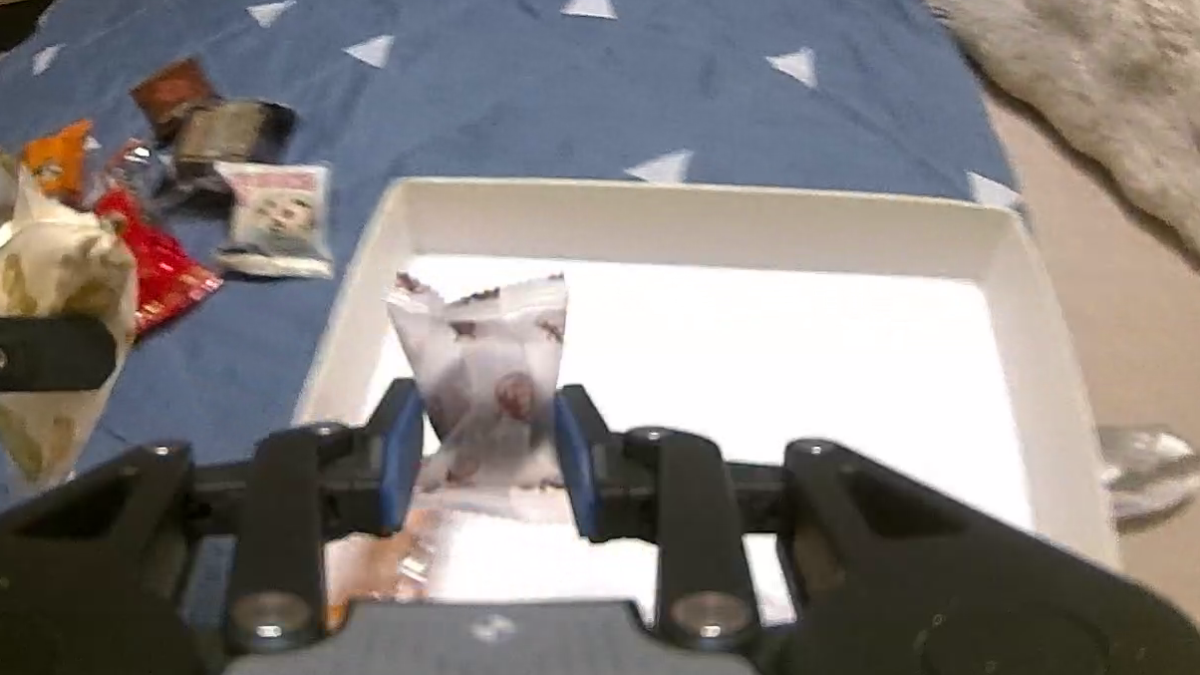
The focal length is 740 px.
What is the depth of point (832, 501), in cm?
7.5
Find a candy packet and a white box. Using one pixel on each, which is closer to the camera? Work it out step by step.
Candy packet: pixel (279, 202), depth ≈ 38.8 cm
White box: pixel (899, 328), depth ≈ 32.9 cm
Comparison: 32.9 < 38.8
Answer: white box
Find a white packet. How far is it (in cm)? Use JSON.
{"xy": [46, 260], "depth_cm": 14.7}
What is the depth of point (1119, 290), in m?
0.331
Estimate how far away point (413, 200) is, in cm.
37.4
